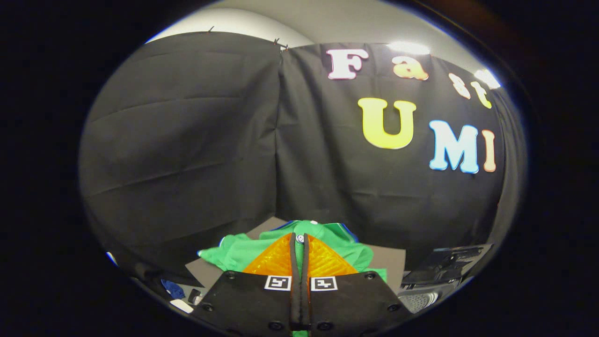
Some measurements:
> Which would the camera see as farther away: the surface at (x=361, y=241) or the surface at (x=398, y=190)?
the surface at (x=361, y=241)
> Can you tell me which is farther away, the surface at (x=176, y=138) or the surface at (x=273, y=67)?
the surface at (x=273, y=67)
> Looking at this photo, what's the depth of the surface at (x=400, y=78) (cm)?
55.8 cm
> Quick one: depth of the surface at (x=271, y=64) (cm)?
68.8 cm
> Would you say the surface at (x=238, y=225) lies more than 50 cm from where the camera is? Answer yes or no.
yes
